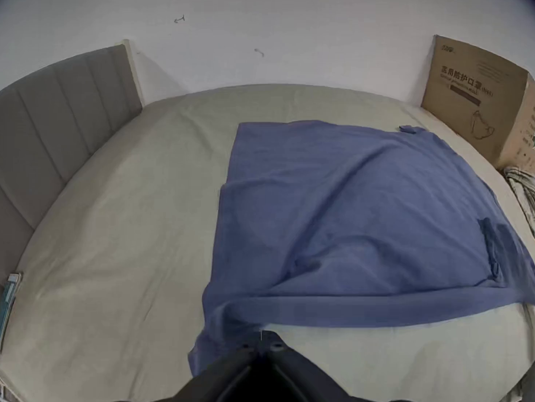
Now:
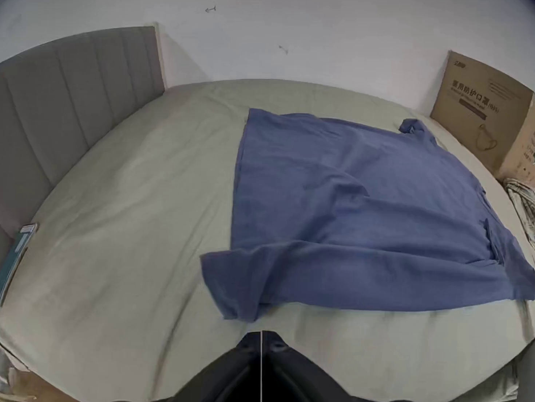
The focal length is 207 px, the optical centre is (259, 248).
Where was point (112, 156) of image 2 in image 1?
[84, 195]
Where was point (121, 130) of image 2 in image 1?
[96, 161]
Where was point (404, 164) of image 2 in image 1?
[394, 171]
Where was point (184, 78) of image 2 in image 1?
[161, 93]
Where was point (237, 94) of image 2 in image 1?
[212, 107]
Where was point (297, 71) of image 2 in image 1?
[277, 74]
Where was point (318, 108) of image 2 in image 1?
[298, 114]
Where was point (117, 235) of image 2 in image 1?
[86, 292]
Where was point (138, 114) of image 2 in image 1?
[114, 140]
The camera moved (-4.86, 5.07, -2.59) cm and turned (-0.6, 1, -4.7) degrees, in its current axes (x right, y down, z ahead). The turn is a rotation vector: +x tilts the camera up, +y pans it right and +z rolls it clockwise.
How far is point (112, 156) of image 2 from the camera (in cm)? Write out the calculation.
Match in image 1: (84, 195)
Lens distortion: too large to triangulate
Depth by eye ~ 34.8 cm
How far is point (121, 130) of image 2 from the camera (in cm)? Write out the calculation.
Match in image 1: (96, 161)
Lens distortion: too large to triangulate
Depth by eye ~ 44.3 cm
